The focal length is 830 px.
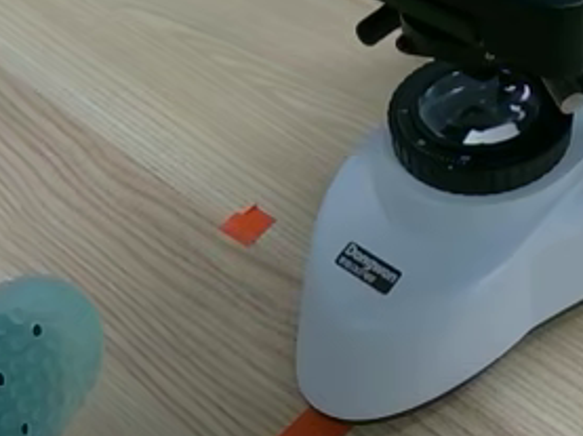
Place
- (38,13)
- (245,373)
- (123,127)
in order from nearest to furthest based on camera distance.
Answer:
(245,373), (123,127), (38,13)

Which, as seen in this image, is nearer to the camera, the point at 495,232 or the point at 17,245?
the point at 495,232

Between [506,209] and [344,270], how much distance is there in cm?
5.9

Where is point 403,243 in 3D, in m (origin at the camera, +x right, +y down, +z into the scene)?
(0.038, 0.009, 0.283)

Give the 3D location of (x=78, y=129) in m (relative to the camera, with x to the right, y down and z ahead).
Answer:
(-0.106, -0.044, 0.460)

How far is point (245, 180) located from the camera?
16.13 inches

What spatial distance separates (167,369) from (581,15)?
0.782 feet

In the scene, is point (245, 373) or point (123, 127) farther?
point (123, 127)

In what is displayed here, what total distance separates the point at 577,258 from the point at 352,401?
0.096 m

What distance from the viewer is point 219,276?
371mm

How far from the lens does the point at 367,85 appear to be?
0.440m

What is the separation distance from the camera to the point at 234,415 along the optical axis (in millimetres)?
321

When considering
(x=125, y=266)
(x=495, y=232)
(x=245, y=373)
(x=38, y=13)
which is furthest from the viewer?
(x=38, y=13)

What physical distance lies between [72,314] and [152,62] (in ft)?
1.278

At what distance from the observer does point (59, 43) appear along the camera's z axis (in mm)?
517

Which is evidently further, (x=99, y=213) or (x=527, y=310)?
(x=99, y=213)

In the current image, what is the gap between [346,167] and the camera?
12.28 inches

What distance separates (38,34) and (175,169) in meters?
0.157

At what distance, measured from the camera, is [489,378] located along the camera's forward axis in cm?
30.8

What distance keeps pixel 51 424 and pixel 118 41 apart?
1.382ft

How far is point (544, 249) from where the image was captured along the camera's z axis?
0.274 metres

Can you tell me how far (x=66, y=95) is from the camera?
0.481 metres

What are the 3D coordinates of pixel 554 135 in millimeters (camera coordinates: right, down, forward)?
(88, -28, 271)
